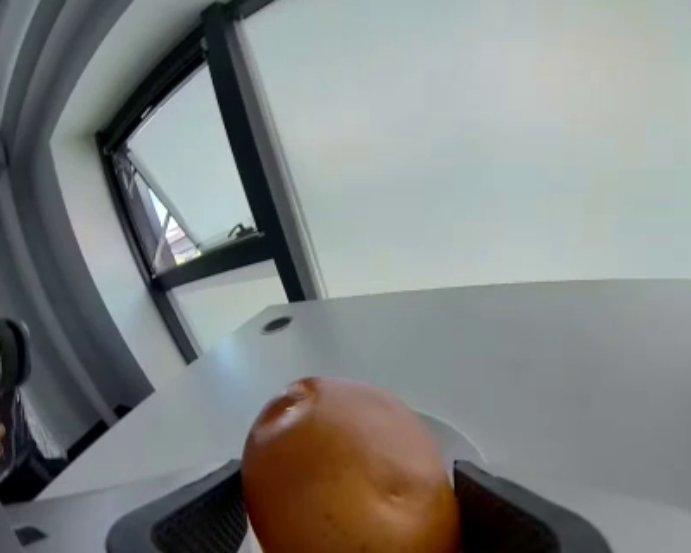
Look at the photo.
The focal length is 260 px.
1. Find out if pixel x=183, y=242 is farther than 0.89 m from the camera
Yes.
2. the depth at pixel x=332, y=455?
0.053 m.
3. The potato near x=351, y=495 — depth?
0.046 m.
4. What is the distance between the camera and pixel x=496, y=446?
0.145 m.
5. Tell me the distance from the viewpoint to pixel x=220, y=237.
1.344 m.
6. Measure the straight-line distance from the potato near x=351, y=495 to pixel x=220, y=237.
1.486 m.
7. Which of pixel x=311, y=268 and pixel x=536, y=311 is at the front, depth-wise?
Pixel x=536, y=311.
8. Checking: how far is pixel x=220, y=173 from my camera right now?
1.104 m.
